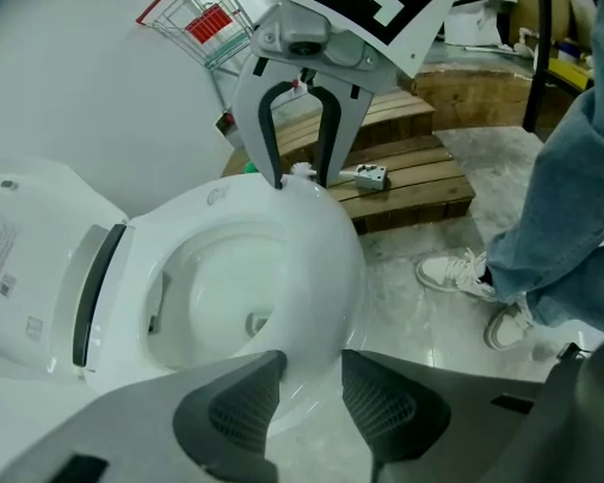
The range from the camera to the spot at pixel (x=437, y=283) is 43.6cm.
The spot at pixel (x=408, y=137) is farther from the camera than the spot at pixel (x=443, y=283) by 19.0cm.
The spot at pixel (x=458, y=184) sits 44.6cm from the camera.
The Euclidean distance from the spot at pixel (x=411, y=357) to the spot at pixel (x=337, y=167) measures 50.8cm.
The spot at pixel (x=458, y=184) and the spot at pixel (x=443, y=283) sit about 31.3cm from each other.
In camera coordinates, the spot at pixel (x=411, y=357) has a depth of 37.9cm.
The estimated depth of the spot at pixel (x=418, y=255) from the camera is 50.2cm.
